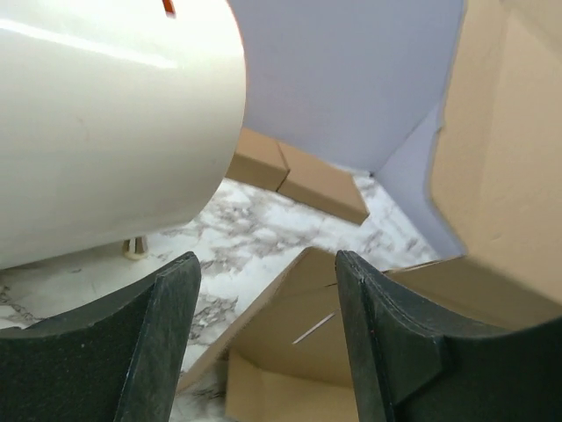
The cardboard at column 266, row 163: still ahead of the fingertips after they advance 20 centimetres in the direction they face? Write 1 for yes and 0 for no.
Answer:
1
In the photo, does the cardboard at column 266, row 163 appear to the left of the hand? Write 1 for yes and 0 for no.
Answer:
1
